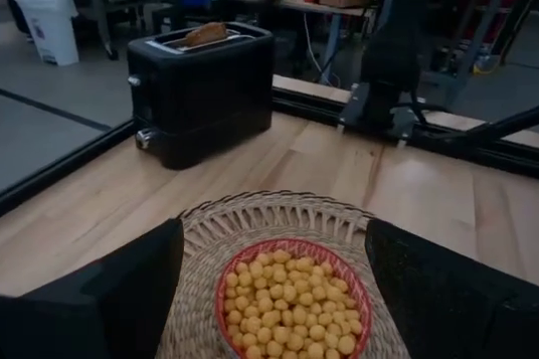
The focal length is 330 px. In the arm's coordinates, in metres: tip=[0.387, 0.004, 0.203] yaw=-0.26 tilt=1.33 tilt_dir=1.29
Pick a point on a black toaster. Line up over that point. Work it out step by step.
Black toaster: pixel (199, 88)
Spot straight below the gripper: below the picture
Offset right in the picture ≈ -0.075 m
Offset up in the picture ≈ 0.358 m
Picture right, in the arm's axes = (cos(yaw), sin(yaw)) = (cos(-0.26), sin(-0.26)) = (0.966, -0.257)
Picture up, in the arm's axes = (-sin(yaw), cos(yaw)) = (0.257, 0.966)
Move = offset right · picture right + offset up · picture up = -0.075 · (0.966, -0.257) + 0.358 · (0.257, 0.966) = (0.020, 0.365) m
Goal = tip + move = (0.387, 0.004) + (0.020, 0.365) = (0.407, 0.369) m
Distance to move = √(0.020² + 0.365²) = 0.366 m
Lined up before the move (within 0.02 m)? 0.366 ≥ 0.02, so no
